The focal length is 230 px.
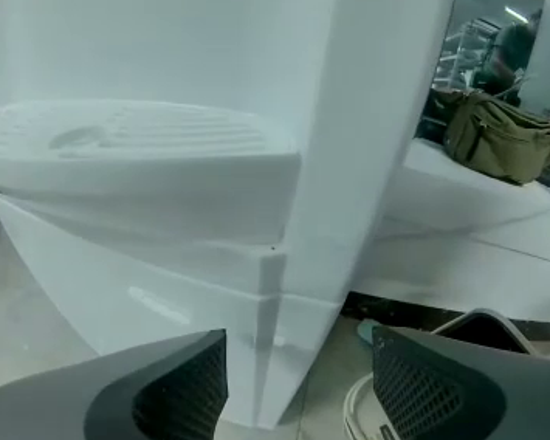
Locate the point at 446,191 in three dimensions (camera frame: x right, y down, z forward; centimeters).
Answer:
(27.7, -4.6, 31.7)

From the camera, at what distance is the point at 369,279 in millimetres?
447

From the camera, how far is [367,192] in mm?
57

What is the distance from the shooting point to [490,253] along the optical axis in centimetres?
34.4

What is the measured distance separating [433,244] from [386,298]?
165 millimetres

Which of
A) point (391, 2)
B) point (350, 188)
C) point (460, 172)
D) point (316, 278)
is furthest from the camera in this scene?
point (460, 172)

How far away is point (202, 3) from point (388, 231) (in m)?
0.401

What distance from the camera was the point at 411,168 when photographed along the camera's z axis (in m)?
0.318

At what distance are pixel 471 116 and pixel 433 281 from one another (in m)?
0.345

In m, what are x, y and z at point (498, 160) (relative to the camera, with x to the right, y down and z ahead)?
(0.446, -0.120, 0.340)

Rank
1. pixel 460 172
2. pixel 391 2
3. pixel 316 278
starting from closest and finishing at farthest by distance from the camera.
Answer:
pixel 391 2, pixel 316 278, pixel 460 172

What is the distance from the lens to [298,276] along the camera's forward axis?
0.080 m

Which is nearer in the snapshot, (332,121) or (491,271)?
(332,121)

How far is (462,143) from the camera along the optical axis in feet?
1.235

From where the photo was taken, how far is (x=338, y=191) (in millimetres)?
59

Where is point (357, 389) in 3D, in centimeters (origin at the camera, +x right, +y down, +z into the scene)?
(11.9, 26.3, 30.0)

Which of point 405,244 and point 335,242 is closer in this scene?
point 335,242

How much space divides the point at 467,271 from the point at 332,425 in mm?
394

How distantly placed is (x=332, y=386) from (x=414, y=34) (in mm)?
519

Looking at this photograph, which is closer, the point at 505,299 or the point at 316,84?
the point at 316,84

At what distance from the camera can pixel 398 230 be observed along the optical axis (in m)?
0.374

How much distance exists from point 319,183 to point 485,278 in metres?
0.547

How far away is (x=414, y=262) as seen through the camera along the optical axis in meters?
0.398
